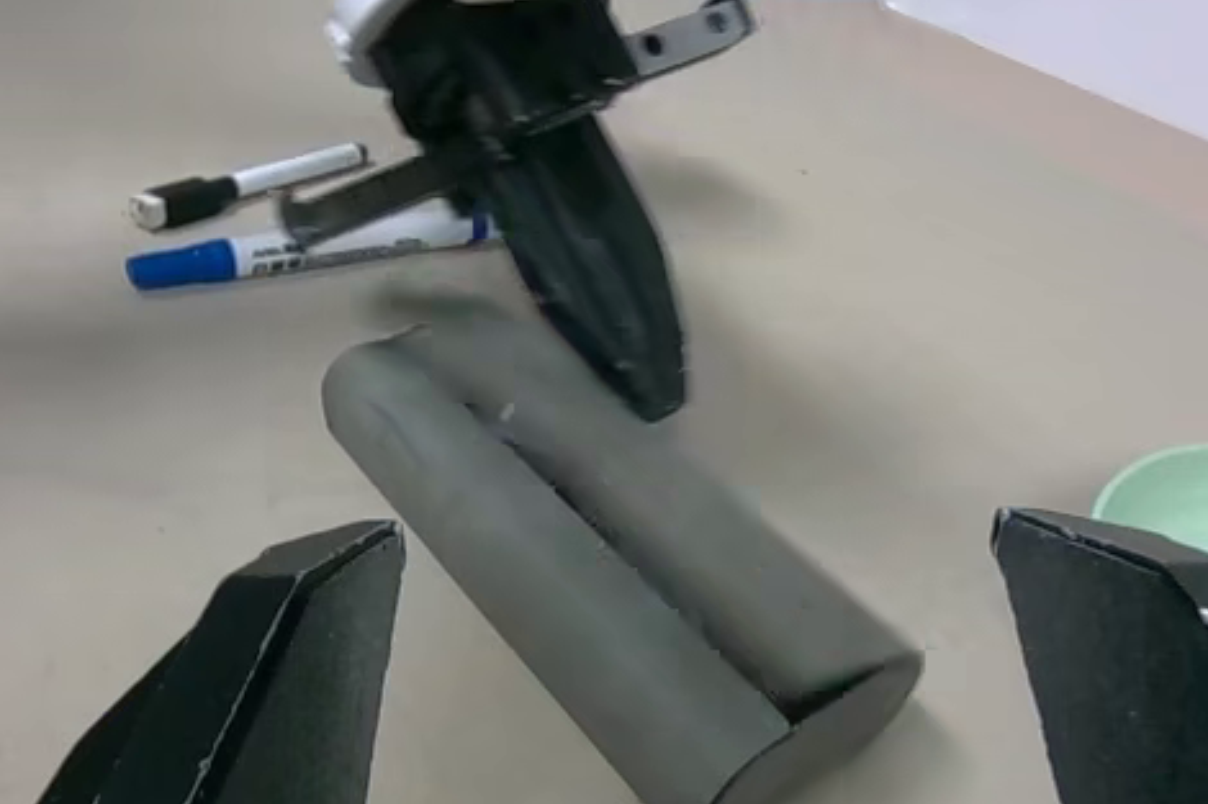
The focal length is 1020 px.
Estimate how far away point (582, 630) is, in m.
0.202
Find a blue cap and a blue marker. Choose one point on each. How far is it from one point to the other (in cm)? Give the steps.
Blue cap: pixel (204, 263), depth ≈ 31.6 cm
Blue marker: pixel (427, 227), depth ≈ 36.1 cm
Gap across the image ≈ 6.6 cm
Depth gap = 36.1 - 31.6 = 4.5 cm
Distance = sqrt(gap across the image^2 + depth gap^2) = sqrt(6.6^2 + 4.5^2) = 8.0 cm
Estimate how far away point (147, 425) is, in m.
0.266
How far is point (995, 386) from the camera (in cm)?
36.0
